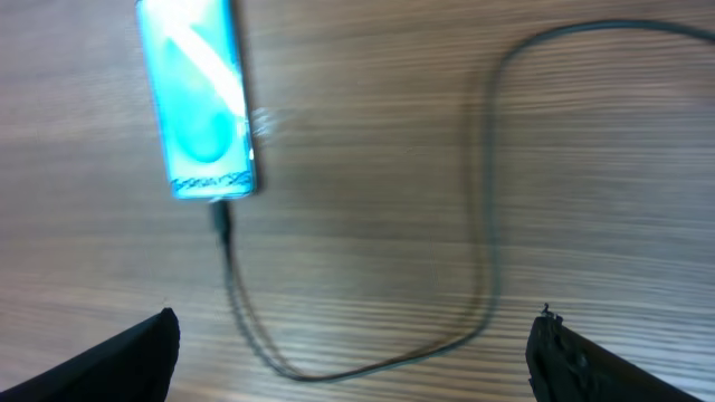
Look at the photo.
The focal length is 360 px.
the spot at column 699, row 261 depth from viewpoint:
21 cm
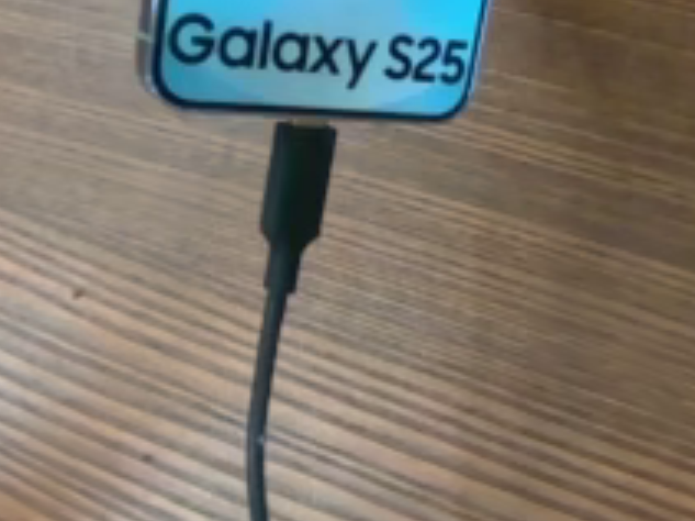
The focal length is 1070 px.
the spot at column 288, row 107 depth from viewpoint:
19 cm
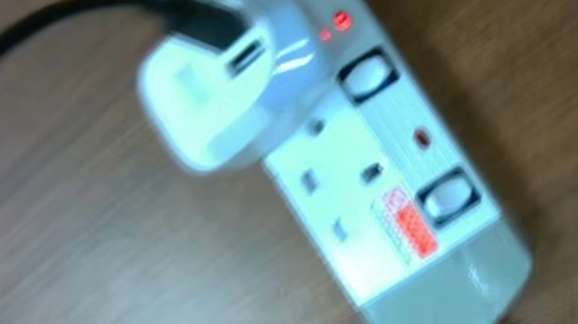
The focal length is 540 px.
the spot at column 418, row 284 depth from viewpoint:
19 cm
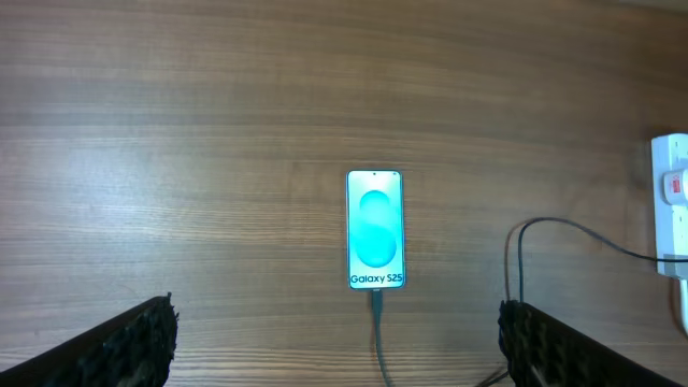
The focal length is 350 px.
the spot at column 481, row 239 depth from viewpoint:
46 cm
